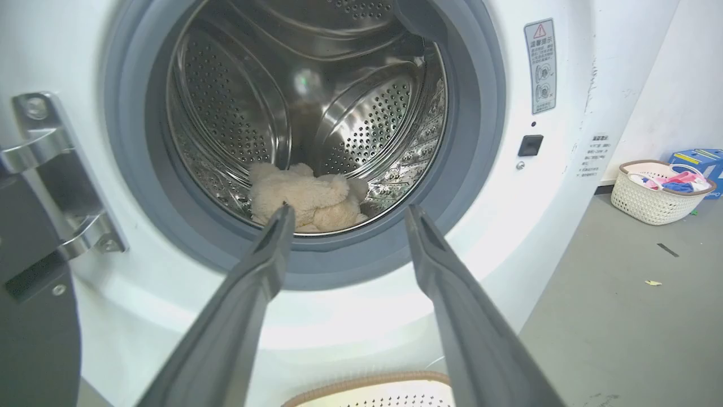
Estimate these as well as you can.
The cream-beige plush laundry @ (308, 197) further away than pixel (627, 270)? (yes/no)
No
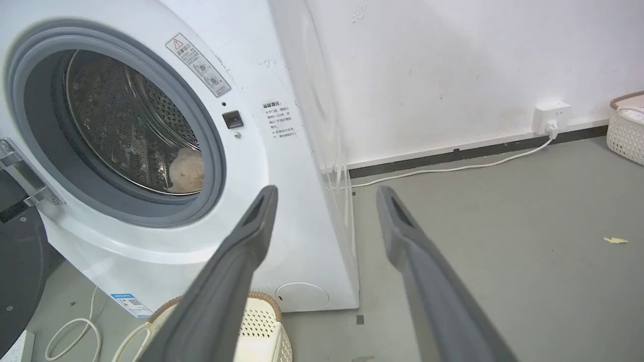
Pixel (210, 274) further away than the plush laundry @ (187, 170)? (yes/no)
No
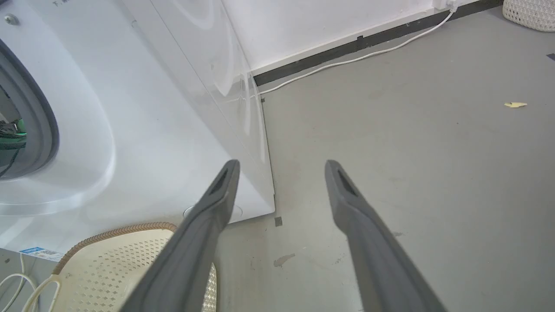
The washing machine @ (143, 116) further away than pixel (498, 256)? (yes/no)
No
